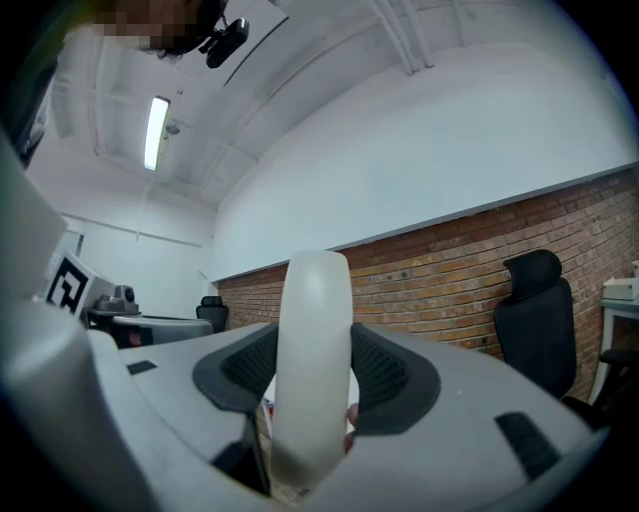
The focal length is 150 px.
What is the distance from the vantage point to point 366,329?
0.08m

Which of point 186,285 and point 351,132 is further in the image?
point 186,285

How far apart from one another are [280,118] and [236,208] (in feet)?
4.69

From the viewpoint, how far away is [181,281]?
214.6 centimetres

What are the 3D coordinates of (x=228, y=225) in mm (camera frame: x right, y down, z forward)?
(-1485, -435, 2228)

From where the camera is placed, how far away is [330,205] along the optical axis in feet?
3.27

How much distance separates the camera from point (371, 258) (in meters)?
0.91

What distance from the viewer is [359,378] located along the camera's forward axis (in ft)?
0.25

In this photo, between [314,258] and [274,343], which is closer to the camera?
[274,343]

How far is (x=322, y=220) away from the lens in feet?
3.33

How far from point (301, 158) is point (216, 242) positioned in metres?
2.26

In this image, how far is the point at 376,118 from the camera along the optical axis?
0.86m

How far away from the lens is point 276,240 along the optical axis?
1.31 metres

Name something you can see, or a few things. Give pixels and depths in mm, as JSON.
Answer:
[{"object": "cream handset", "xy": [314, 359], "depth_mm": 80}]

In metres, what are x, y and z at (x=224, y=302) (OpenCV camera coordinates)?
(-1.618, 0.857, 2.254)

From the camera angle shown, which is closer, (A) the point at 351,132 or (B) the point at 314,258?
(B) the point at 314,258

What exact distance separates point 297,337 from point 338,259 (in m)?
0.06

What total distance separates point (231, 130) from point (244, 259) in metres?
1.71
